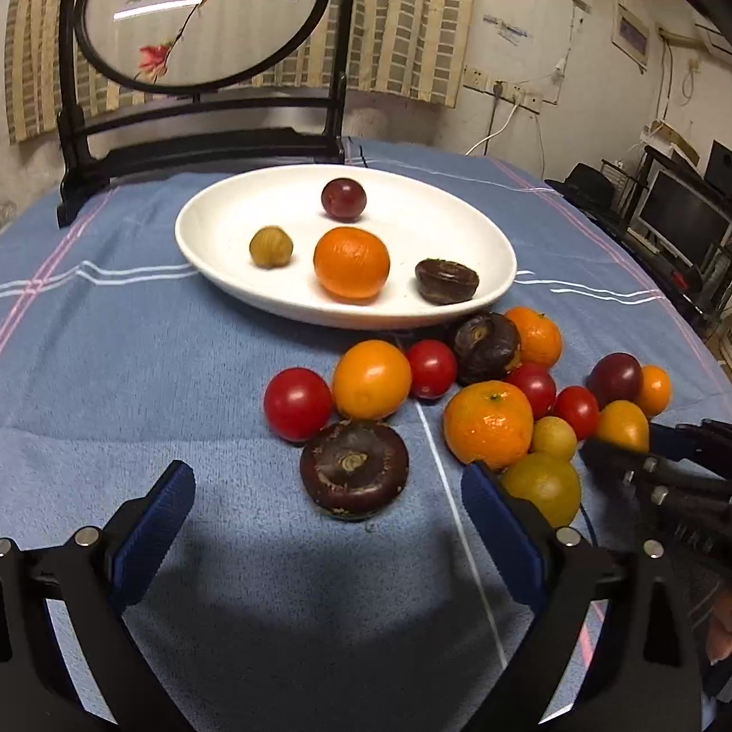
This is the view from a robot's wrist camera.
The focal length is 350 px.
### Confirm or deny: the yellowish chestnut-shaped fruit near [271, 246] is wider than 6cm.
Nope.

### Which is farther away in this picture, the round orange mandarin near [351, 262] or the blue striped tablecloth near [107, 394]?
The round orange mandarin.

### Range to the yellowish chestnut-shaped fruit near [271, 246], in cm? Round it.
22cm.

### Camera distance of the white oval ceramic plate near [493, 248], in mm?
243mm.

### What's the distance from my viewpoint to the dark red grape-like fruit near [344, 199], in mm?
265mm.

